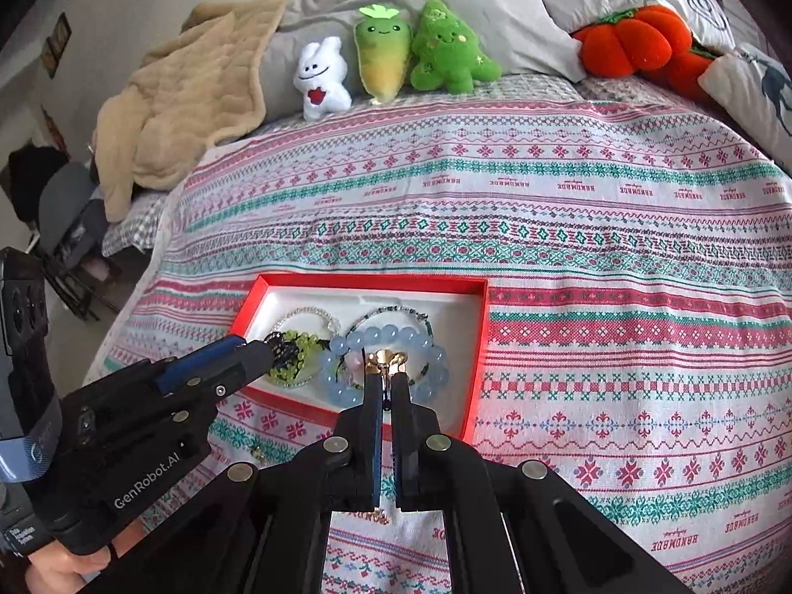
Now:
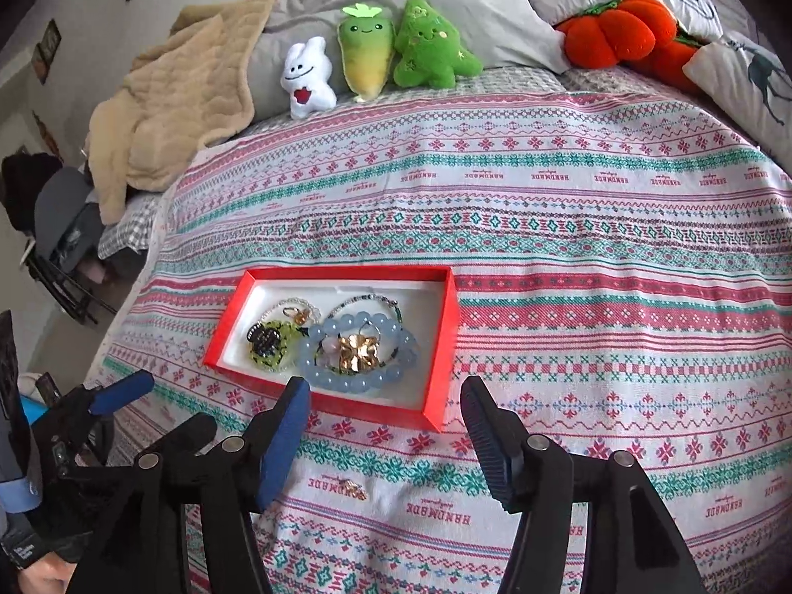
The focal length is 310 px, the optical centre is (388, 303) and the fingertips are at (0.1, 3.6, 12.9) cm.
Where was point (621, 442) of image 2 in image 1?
[652, 461]
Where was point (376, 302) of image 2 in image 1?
[404, 314]
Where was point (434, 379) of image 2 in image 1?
[473, 399]
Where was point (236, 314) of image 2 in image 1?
[247, 321]
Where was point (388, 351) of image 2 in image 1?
[417, 368]
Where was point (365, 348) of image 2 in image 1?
[396, 365]
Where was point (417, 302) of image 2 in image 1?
[447, 315]
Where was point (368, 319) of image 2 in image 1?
[396, 333]
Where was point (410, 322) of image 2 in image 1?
[441, 336]
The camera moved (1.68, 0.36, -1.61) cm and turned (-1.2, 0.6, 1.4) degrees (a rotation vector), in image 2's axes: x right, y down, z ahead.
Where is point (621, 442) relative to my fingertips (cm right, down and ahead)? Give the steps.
Same point in image 1: (652, 461)
Lens distortion: too large to triangulate
Depth ≈ 13.7 cm
Right of the camera ≈ 14.6 cm
Down from the camera ≈ 8.6 cm
From the fingertips = (right, down, depth) - fingertips = (14.6, 8.6, 13.7) - (0.1, 3.6, 12.9) = (14.5, 5.0, 0.8) cm
If I closed now, would that point be between the fingertips? no
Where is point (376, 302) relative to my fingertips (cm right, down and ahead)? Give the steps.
Same point in image 1: (404, 314)
Lens distortion: small
With the camera's turn undone = (404, 314) rotated by (1.2, -0.6, -1.4) degrees = (401, 307)
Disparity in x = 401 - 376 = 25 px
Pixels from centre = 401 - 388 = 13 px
Depth = (focal length * move right - pixels from centre * move ahead) / disparity = (310 * 1.68 - 13 * (-1.61)) / 25 = (520.8 - (-20.93)) / 25 = 541.73 / 25 = 21.7 cm
Right of the camera = (x - centre x) * depth / focal length = (376 - 388) * 21.7 / 310 = -0.8 cm
Down from the camera = (y - centre y) * depth / focal length = (302 - 303) * 21.7 / 310 = -0.1 cm
From the fingertips = (right, down, depth) - fingertips = (-0.8, -0.1, 21.7) - (0.1, 3.6, 12.9) = (-0.9, -3.7, 8.8) cm
If I closed now, would that point be between the fingertips? no
